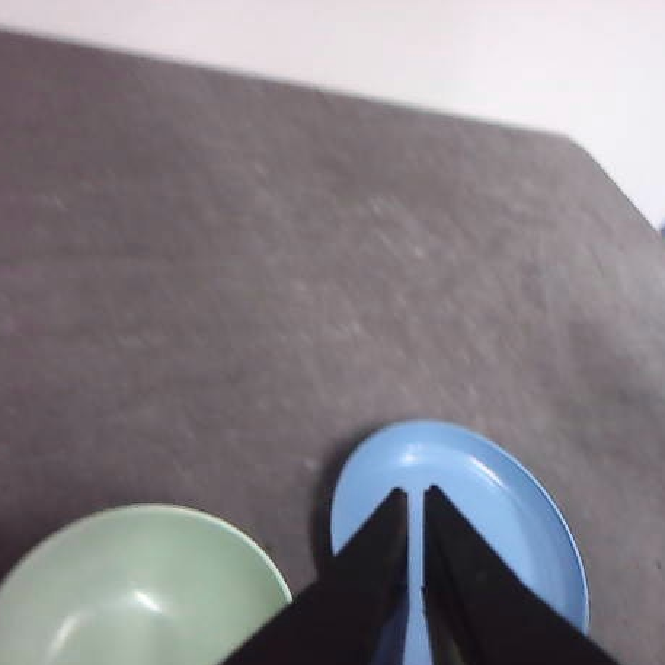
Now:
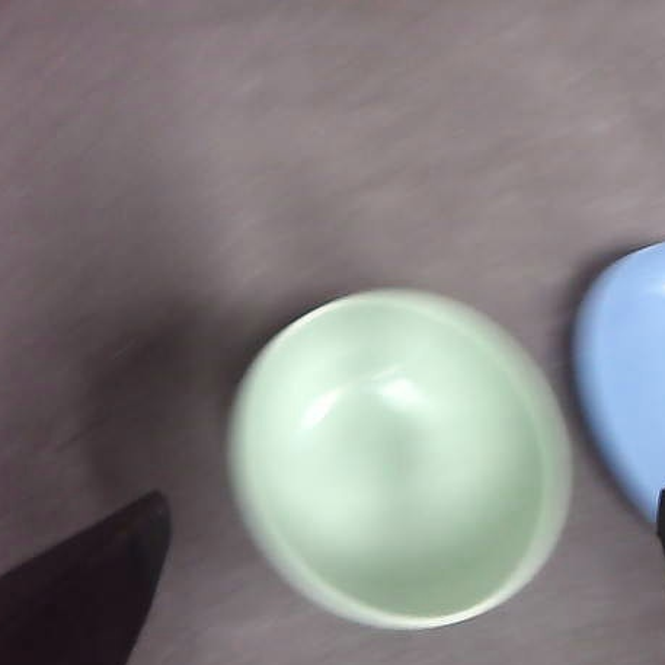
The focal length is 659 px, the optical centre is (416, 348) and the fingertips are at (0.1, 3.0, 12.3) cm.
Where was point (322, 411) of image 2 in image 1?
[72, 632]
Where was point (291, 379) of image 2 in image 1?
[36, 603]
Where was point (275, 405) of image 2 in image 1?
[19, 632]
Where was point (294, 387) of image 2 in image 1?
[40, 611]
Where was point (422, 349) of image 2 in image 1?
[179, 556]
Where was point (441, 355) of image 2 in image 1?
[196, 558]
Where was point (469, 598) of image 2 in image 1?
out of view
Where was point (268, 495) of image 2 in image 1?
out of view
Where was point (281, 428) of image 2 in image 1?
[27, 658]
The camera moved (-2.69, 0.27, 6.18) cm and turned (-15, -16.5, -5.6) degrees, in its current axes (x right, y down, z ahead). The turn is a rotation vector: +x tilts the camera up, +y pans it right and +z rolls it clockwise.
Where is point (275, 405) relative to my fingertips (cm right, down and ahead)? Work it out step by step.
Match in image 1: (19, 632)
Lens distortion: small
With the camera's turn undone = (19, 632) rotated by (15, 16.5, 5.6) degrees = (248, 399)
Shift in x = 248 - 275 = -27 px
Pixels from centre = 248 - 416 = -168 px
Depth = (focal length × move right - pixels from centre × move ahead) / shift = (659 × (-2.69) - (-168) × 6.18) / (-27) = (-1772.71 - (-1038.24)) / (-27) = -734.47 / (-27) = 27.2 cm
Right of the camera = (x - centre x) × depth / focal length = (275 - 416) × 27.2 / 659 = -5.8 cm
Down from the camera = (y - centre y) × depth / focal length = (405 - 348) × 27.2 / 659 = 2.4 cm
Offset = (right, down, depth) - fingertips = (-5.8, 2.4, 27.2) - (0.1, 3.0, 12.3) = (-5.9, -0.6, 14.9) cm
Would closing now pinch that exact spot? no
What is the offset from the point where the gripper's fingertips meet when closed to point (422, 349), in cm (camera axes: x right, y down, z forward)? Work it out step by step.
Match in image 1: (179, 556)
Lens distortion: small
With the camera's turn undone = (179, 556) rotated by (15, 16.5, 5.6) degrees = (375, 357)
Shift in x = 375 - 422 = -47 px
Pixels from centre = 375 - 416 = -41 px
Depth = (focal length × move right - pixels from centre × move ahead) / shift = (659 × (-2.69) - (-41) × 6.18) / (-47) = (-1772.71 - (-253.38)) / (-47) = -1519.33 / (-47) = 32.3 cm
Right of the camera = (x - centre x) × depth / focal length = (422 - 416) × 32.3 / 659 = 0.3 cm
Down from the camera = (y - centre y) × depth / focal length = (349 - 348) × 32.3 / 659 = 0.0 cm
Offset = (right, down, depth) - fingertips = (0.3, 0.0, 32.3) - (0.1, 3.0, 12.3) = (0.2, -3.0, 20.0) cm
Would closing now pinch that exact spot? no
